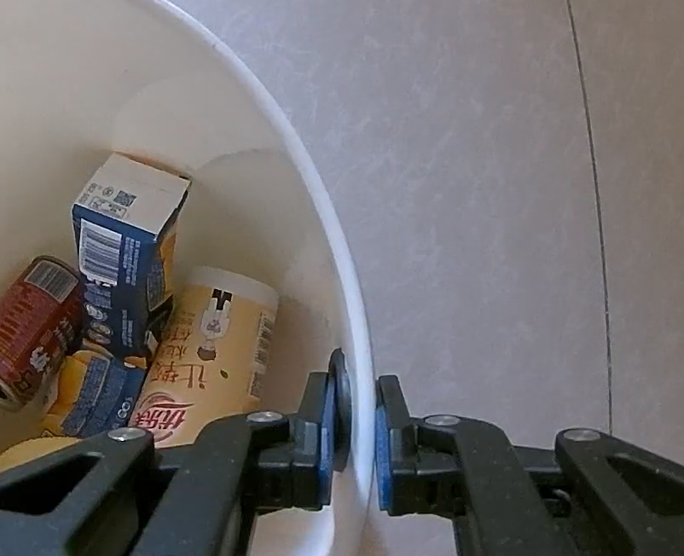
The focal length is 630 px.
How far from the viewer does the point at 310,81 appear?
16.78 inches

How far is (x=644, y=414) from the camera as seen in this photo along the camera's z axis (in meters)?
0.408

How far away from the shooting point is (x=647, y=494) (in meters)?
0.079

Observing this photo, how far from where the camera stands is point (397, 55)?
433mm

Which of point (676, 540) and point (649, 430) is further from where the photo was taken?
point (649, 430)

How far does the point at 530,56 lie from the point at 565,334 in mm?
209

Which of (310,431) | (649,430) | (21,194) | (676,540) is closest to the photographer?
(676,540)

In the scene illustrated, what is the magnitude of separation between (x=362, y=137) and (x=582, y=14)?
0.703 ft

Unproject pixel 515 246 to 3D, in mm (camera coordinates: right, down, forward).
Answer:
(118, -21, 419)

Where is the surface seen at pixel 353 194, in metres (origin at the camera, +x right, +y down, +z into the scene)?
(0.007, -0.055, 0.418)

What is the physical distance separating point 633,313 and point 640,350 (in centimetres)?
2.7

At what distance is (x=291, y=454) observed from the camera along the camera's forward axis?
0.097m

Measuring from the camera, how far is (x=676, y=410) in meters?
0.409

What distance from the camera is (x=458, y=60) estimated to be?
43.5cm

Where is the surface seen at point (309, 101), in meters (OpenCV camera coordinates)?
(-0.023, -0.122, 0.424)

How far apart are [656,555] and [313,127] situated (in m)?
0.391

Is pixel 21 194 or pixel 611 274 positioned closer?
pixel 21 194

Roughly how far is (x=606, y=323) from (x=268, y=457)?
0.376 meters

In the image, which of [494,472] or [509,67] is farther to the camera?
[509,67]

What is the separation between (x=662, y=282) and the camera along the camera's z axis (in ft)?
1.385

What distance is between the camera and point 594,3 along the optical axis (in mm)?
451

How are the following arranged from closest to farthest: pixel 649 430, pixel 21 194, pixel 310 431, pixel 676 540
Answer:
pixel 676 540, pixel 310 431, pixel 21 194, pixel 649 430

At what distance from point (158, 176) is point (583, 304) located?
30.7cm
